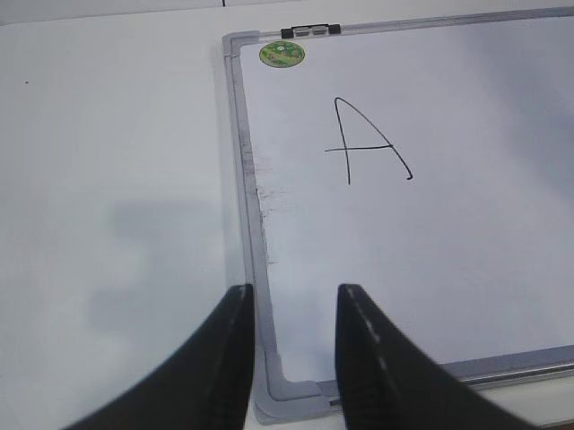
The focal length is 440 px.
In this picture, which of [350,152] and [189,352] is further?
[350,152]

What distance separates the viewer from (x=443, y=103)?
495 millimetres

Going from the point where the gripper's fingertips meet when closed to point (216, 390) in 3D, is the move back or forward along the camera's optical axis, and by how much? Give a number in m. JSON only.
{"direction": "back", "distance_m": 0.048}

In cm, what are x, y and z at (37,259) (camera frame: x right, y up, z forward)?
(-20.7, -4.9, 36.9)

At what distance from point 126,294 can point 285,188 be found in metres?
0.165

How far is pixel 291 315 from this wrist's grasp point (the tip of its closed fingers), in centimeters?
22.2

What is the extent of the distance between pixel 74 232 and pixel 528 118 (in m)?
0.467

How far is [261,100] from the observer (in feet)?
1.640

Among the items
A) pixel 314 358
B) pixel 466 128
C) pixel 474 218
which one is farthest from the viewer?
pixel 466 128

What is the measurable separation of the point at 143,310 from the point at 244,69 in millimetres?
319

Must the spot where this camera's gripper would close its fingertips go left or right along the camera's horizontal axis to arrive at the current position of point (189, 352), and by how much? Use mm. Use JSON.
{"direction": "left", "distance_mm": 21}

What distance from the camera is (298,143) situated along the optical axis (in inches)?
17.90

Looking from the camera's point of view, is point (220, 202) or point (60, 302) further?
point (220, 202)

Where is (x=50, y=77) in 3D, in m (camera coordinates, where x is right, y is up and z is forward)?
(-0.281, 0.146, 0.529)

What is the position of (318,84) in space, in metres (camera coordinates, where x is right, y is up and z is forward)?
(0.037, 0.136, 0.519)

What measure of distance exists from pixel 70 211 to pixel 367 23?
0.443 metres

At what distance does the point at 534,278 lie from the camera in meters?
0.355

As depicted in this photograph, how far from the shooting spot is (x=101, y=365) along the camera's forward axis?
314mm

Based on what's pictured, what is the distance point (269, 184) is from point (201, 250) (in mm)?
93

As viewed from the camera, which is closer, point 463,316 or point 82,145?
point 463,316

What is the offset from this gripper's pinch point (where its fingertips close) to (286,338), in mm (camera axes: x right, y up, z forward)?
(-3, -66, 205)

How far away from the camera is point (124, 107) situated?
1.620 ft

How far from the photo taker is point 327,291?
34.8 cm

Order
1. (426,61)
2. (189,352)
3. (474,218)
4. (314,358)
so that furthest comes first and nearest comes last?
(426,61), (474,218), (314,358), (189,352)

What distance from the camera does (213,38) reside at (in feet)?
1.913

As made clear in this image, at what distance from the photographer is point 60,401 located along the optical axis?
298 millimetres

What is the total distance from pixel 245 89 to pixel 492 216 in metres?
0.297
